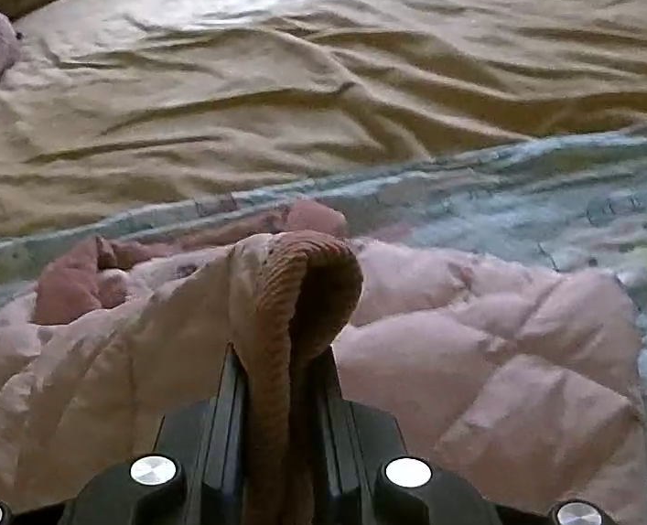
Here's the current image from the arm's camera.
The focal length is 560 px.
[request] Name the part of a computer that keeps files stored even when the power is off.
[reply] The storage drive, such as an SSD or hard disk.
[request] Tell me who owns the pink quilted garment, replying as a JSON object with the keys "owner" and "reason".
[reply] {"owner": null, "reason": "The photo can't show who owns the garment, so I can't tell."}
[request] At what distance from the camera does the surface at (x=74, y=86) appear?
[reply] About 86.0 centimetres.
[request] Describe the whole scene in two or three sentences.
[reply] A pink quilted garment, which looks like a puffer jacket, lies in the foreground with a ribbed brownish-pink edge held between two black gripper jaws. Behind it is a pale blue patterned cloth, and beyond that a wrinkled tan or yellowish sheet. Part of another pinkish item shows at the upper left edge.
[request] Compared to the surface at (x=471, y=500), how much farther from the lens is the surface at (x=67, y=209)?
[reply] About 49.4 centimetres.
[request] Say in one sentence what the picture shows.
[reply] A black two-fingered gripper is pinching the ribbed edge of a pink quilted garment that lies on a bed-like surface covered with tan and pale blue fabric.
[request] Depth check: which is nearer the camera, the jacket at pixel (x=467, y=356) or the tan sheet at pixel (x=421, y=36)?
[reply] The jacket.
[request] please estimate depth for the surface at (x=407, y=392)
[reply] About 25.3 centimetres.
